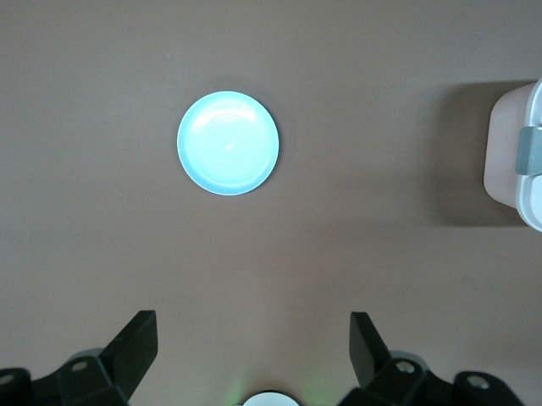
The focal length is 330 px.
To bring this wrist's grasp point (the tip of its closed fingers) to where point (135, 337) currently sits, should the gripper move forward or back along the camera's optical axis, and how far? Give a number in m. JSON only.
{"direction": "back", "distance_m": 0.036}

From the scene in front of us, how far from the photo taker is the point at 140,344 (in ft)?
0.438

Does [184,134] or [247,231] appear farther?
[247,231]

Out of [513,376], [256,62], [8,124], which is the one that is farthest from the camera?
[513,376]

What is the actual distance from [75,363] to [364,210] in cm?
56.6

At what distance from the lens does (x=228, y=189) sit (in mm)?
613

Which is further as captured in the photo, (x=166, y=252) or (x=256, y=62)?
(x=166, y=252)

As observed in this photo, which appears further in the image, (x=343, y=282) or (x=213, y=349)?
(x=213, y=349)

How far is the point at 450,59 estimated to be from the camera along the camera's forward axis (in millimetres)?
556

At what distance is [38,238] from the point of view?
66.7 cm

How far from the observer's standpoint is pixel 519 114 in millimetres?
466

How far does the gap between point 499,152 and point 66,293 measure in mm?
864

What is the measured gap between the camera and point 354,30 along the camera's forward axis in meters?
0.555

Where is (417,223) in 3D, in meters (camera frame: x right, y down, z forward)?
(0.273, 0.032, 0.618)

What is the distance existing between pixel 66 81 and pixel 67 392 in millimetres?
663

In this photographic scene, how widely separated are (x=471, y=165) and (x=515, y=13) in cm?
25.1

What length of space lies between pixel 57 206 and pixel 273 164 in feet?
1.455

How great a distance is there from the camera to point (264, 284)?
0.661 m

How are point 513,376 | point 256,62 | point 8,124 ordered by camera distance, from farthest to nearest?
point 513,376
point 8,124
point 256,62

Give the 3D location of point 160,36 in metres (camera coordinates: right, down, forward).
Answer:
(-0.200, -0.300, 0.575)

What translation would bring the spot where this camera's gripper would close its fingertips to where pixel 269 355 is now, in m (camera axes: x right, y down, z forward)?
(0.002, 0.254, 0.529)

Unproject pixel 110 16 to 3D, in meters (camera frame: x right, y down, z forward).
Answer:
(-0.287, -0.335, 0.572)

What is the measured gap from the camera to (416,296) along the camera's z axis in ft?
2.127

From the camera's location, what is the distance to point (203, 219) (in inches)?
25.18

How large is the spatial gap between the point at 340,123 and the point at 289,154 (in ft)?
0.347

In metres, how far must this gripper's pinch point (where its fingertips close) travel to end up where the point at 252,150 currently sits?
0.467

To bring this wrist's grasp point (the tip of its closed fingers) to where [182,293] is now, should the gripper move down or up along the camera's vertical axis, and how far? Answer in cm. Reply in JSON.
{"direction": "down", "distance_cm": 11.6}
